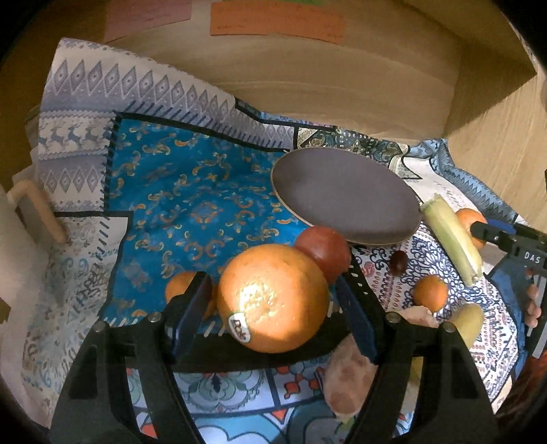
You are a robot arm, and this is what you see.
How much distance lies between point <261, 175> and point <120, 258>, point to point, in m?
0.207 metres
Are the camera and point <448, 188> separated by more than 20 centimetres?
yes
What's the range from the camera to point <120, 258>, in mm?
166 millimetres
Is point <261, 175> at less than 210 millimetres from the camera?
no
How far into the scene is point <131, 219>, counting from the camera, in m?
0.201 metres
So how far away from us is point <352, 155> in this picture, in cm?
30.7 centimetres
